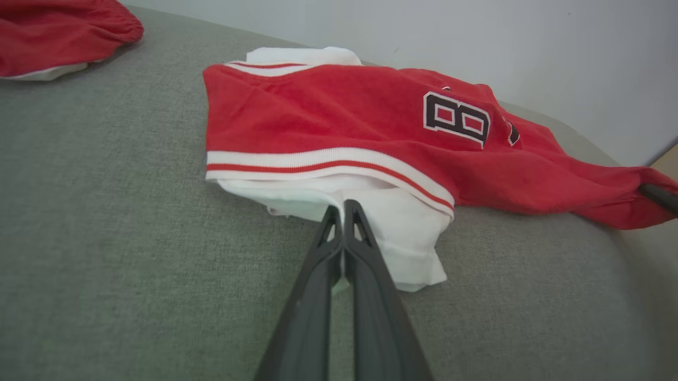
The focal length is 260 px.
**Estimate depth: pixel (92, 270). Reply in plain English.**
Maybe 10.4 cm.

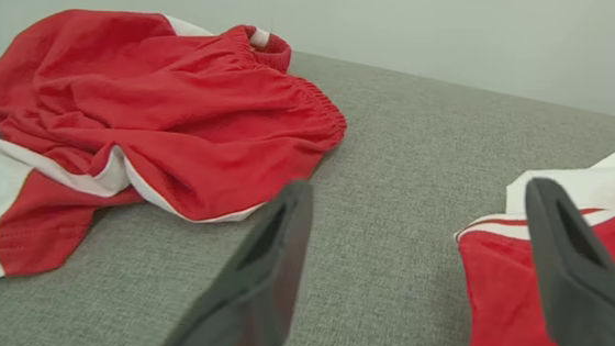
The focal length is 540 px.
**Estimate depth: pixel (306, 118). Reply in plain English.**
Maybe 30.8 cm.

